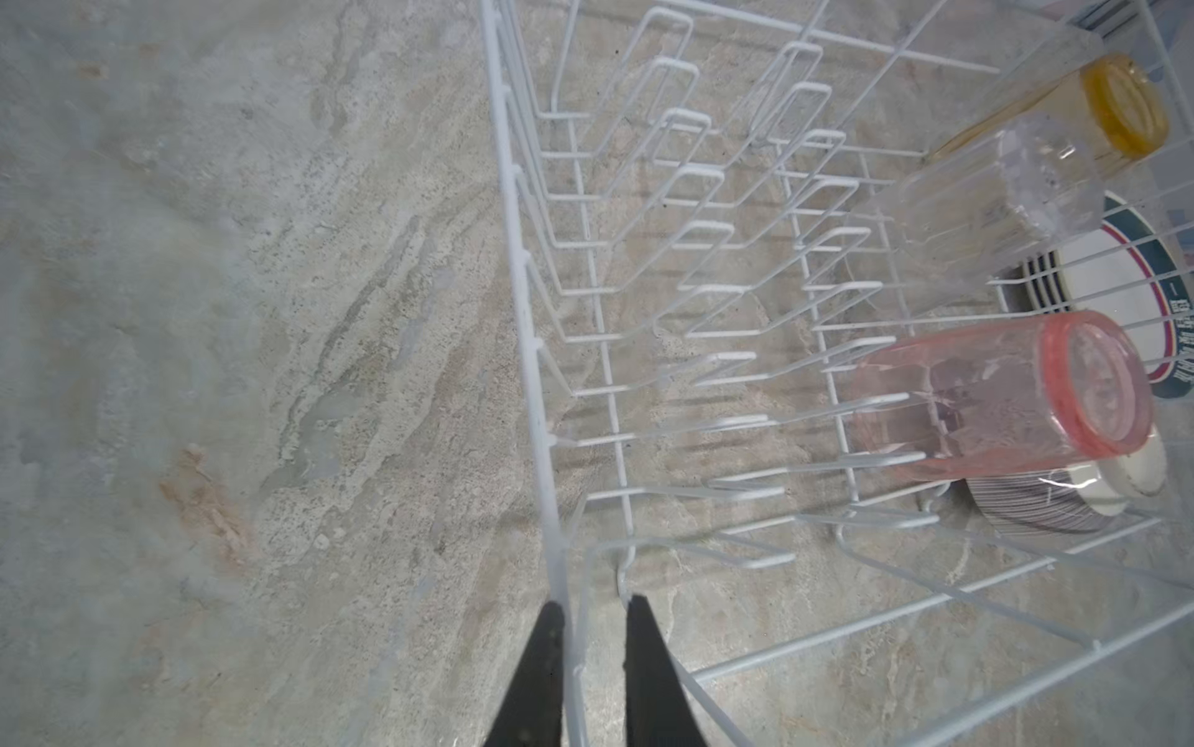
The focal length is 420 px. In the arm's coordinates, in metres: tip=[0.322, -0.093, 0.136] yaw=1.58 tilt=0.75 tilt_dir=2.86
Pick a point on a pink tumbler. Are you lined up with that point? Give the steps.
Pink tumbler: at (1008, 394)
Going straight down, the gripper lands at: (518, 553)
Error right in the image ≈ 0.206 m
Error up in the image ≈ 0.067 m
Image right, in the arm's axes = (cos(yaw), sin(yaw)) = (cos(1.58), sin(1.58)) = (-0.009, 1.000)
Image up, in the arm's axes = (-sin(yaw), cos(yaw)) = (-1.000, -0.009)
Move = error right × image right + error up × image up = 0.206 × (-0.009, 1.000) + 0.067 × (-1.000, -0.009) = (-0.069, 0.205) m
Goal = tip + move = (0.322, -0.093) + (-0.069, 0.205) = (0.253, 0.112) m
Distance to move = √((-0.069)² + 0.205²) = 0.216 m
Lined up (within 0.02 m)? 0.216 ≥ 0.02, so no
